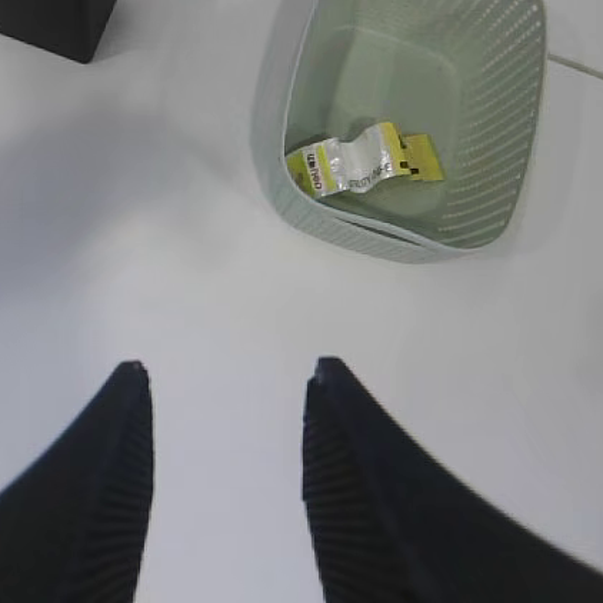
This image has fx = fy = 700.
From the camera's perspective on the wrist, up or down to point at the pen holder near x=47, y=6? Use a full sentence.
To line up on the pen holder, the camera view shows the gripper should go up.
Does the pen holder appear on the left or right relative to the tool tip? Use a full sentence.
To line up with the pen holder, the gripper must shift left.
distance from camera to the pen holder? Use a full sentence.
In camera coordinates, the pen holder has a depth of 44.7 cm.
